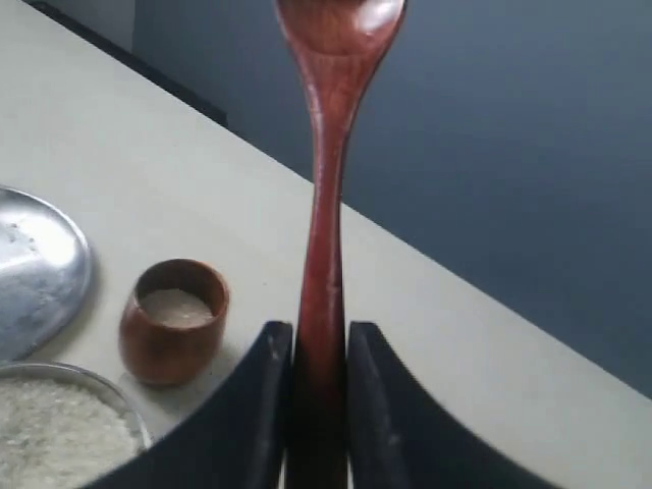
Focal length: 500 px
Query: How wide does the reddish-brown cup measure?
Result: 6.9 cm
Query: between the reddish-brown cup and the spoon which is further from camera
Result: the reddish-brown cup
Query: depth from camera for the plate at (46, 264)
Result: 42.2 cm
